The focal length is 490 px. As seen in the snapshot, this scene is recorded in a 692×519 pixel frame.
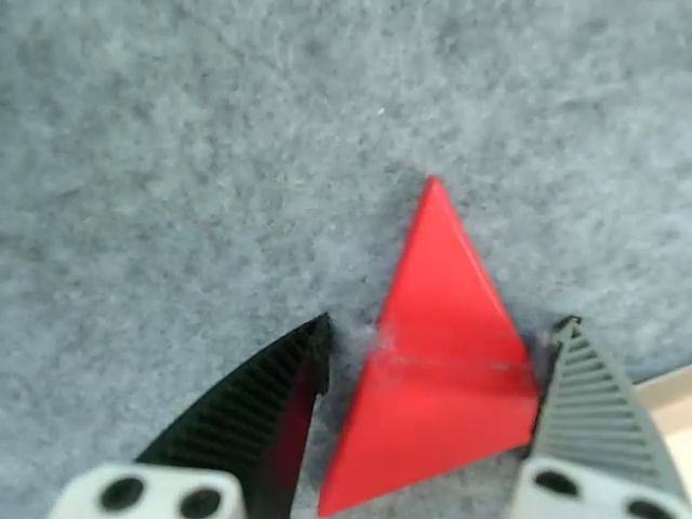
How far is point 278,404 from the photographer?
0.317 feet

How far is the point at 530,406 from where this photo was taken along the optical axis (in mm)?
109

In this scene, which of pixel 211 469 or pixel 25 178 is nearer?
pixel 211 469

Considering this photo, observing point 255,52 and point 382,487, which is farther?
point 382,487

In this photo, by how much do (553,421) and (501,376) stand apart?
2.3 cm

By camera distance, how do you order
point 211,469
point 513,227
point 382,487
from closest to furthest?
point 211,469 → point 513,227 → point 382,487

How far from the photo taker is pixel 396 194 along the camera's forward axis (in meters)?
0.099

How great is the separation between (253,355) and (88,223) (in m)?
0.045

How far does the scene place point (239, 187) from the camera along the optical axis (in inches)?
3.93

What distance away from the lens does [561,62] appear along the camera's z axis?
8.9cm

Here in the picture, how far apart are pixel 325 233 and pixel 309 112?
2.4 cm

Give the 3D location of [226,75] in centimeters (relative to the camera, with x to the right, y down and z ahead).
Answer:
(-2.2, -3.4, 9.1)

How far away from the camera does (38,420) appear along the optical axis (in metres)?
0.126

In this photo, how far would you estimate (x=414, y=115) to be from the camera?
3.66 inches

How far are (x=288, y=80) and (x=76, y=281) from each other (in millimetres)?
65

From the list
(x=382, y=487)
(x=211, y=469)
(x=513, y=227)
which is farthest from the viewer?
(x=382, y=487)

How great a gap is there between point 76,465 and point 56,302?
0.049 m

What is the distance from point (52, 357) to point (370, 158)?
9.0cm

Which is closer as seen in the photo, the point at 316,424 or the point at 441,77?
the point at 441,77

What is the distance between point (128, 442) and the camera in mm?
127

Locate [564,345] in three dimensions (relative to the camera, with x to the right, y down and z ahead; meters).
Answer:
(0.046, 0.018, 0.102)

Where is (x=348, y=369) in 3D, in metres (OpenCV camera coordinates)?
(0.001, 0.026, 0.116)

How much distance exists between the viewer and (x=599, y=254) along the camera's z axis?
0.336ft
